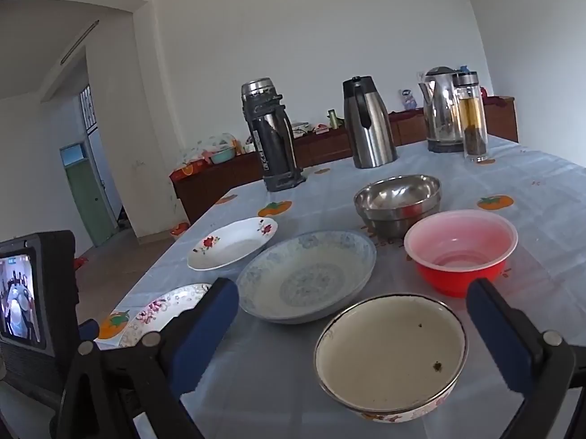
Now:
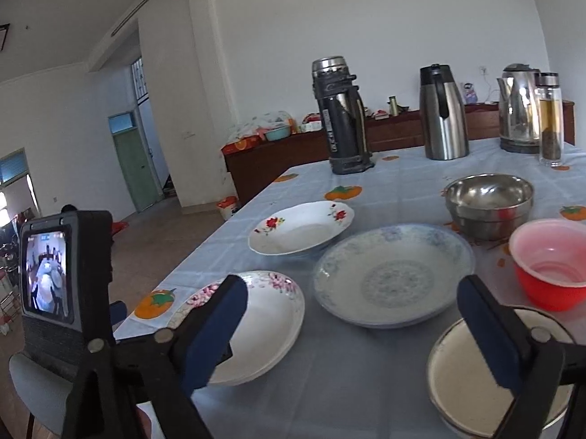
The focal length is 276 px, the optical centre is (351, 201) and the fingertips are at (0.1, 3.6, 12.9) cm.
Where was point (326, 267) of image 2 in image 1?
[249, 276]
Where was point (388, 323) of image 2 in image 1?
[296, 317]
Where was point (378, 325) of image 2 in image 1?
[289, 321]
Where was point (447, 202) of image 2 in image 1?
[357, 207]
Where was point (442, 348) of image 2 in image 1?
[330, 335]
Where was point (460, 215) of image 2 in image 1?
[370, 218]
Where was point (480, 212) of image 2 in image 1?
[388, 212]
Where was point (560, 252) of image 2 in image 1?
[463, 241]
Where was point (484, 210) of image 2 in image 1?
[392, 210]
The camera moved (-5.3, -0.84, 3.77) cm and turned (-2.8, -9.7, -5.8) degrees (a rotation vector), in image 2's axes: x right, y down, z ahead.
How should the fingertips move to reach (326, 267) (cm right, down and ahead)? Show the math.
In image 1: (249, 276)
Lens distortion: too large to triangulate
Estimated depth ≈ 31.9 cm
Right of the camera ≈ -2.9 cm
Down from the camera ≈ 7.8 cm
From the fingertips = (right, down, depth) − fingertips = (-2.9, 7.8, 31.9) − (0.1, 3.6, 12.9) = (-3.0, 4.2, 19.0) cm
Between the fingers? no
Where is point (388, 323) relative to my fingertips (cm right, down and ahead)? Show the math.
In image 1: (296, 317)
Lens distortion: too large to triangulate
Estimated depth ≈ 20.9 cm
Right of the camera ≈ 3.0 cm
Down from the camera ≈ 9.9 cm
From the fingertips = (right, down, depth) − fingertips = (3.0, 9.9, 20.9) − (0.1, 3.6, 12.9) = (2.9, 6.3, 8.0) cm
Between the fingers? no
